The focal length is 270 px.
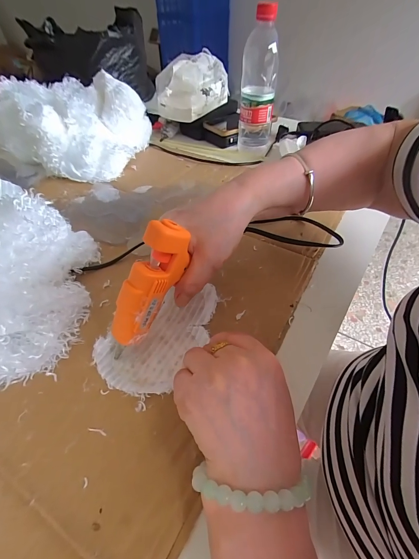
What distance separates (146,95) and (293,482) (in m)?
1.01

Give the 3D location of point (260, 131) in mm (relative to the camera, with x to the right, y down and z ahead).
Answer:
(107, -302, 570)

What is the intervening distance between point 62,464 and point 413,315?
0.31 meters

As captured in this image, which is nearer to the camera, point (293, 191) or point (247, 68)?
point (293, 191)

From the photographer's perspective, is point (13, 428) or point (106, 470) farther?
point (13, 428)

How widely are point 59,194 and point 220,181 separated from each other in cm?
28.0

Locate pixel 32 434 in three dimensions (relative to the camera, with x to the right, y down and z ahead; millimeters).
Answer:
(-139, 123, 207)

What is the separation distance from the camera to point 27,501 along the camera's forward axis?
0.18m

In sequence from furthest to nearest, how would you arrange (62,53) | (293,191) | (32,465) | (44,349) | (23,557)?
(62,53)
(293,191)
(44,349)
(32,465)
(23,557)

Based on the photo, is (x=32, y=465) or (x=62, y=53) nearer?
(x=32, y=465)

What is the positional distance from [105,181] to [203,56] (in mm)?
348

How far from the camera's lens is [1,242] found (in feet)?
0.90

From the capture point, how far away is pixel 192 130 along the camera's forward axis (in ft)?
2.13

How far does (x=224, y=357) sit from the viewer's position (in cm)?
18.2

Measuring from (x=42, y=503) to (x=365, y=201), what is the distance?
40.6cm

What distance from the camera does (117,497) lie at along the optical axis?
178 millimetres

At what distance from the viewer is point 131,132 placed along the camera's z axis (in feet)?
1.88

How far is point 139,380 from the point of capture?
0.23 meters

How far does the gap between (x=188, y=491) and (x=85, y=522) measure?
0.07 meters

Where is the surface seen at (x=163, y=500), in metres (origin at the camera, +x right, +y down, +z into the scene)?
(-0.032, 0.154, 0.177)

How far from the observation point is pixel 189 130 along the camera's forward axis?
2.159 ft

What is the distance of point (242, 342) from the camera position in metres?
0.20

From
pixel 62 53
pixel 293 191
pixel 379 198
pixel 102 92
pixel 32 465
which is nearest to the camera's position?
pixel 32 465
